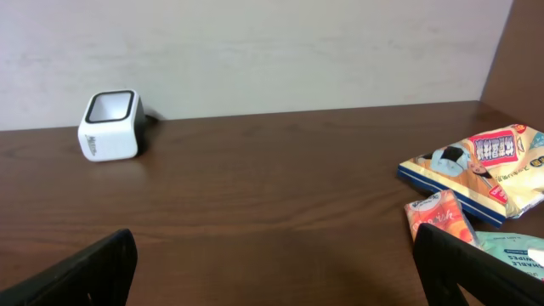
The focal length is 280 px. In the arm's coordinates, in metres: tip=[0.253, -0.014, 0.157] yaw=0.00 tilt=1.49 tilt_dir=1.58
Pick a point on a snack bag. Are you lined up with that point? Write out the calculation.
Snack bag: at (476, 166)
Where the gripper would land if lowered vertically: below the picture
Offset right in the picture ≈ 0.235 m
Offset up in the picture ≈ 0.208 m
Picture right, in the arm's axes = (cos(yaw), sin(yaw)) = (cos(0.00), sin(0.00)) = (1.000, 0.000)
Picture up, in the arm's axes = (-sin(yaw), cos(yaw)) = (0.000, 1.000)
Move = offset right · picture right + offset up · picture up = 0.235 · (1.000, 0.000) + 0.208 · (0.000, 1.000) = (0.235, 0.208) m
New position = tip + move = (0.253, -0.014) + (0.235, 0.208) = (0.488, 0.194) m
Distance to move = √(0.235² + 0.208²) = 0.314 m
Lined up (within 0.02 m)? 0.314 ≥ 0.02, so no
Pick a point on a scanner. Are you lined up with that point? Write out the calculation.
Scanner: at (111, 126)
Where the gripper would land if lowered vertically: below the picture
Offset right in the picture ≈ -0.257 m
Offset up in the picture ≈ 0.331 m
Picture right, in the arm's axes = (cos(yaw), sin(yaw)) = (cos(0.00), sin(0.00)) = (1.000, 0.000)
Picture up, in the arm's axes = (-sin(yaw), cos(yaw)) = (0.000, 1.000)
Move = offset right · picture right + offset up · picture up = -0.257 · (1.000, 0.000) + 0.331 · (0.000, 1.000) = (-0.257, 0.331) m
New position = tip + move = (0.253, -0.014) + (-0.257, 0.331) = (-0.004, 0.317) m
Distance to move = √((-0.257)² + 0.331²) = 0.419 m
Lined up (within 0.02 m)? 0.419 ≥ 0.02, so no
